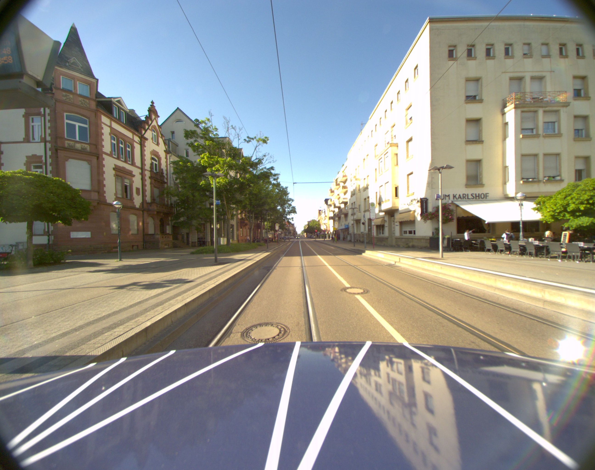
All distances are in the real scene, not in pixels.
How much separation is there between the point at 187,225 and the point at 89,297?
79.9 ft

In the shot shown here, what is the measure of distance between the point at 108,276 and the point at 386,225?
84.1ft

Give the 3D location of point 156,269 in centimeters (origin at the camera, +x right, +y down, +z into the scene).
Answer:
(-701, 156, 1029)

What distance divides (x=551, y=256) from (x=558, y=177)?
8.51m

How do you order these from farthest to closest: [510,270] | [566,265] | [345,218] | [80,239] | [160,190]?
[345,218]
[160,190]
[80,239]
[566,265]
[510,270]

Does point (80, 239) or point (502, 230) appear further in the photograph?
point (80, 239)

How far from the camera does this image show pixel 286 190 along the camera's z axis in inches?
2096

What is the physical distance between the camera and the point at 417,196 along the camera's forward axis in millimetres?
18973

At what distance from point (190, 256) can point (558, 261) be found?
21.8 m

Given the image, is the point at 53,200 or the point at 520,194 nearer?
the point at 53,200

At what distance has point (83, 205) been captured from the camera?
11.8 meters

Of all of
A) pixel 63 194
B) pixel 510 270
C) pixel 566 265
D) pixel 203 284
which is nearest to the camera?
pixel 203 284

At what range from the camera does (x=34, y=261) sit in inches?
464

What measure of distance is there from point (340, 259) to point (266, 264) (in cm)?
507

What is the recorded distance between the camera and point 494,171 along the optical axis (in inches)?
659

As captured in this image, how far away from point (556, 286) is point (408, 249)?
1363cm

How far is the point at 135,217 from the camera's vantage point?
77.7ft

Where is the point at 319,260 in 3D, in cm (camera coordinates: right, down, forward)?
(136, 150, 1349)

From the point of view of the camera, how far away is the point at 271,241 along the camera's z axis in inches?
1979

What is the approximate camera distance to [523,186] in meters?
16.0

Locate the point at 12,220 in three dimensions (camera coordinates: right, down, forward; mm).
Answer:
(-14114, -834, 10323)

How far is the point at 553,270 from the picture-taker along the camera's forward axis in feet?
25.0

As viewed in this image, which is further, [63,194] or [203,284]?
[63,194]
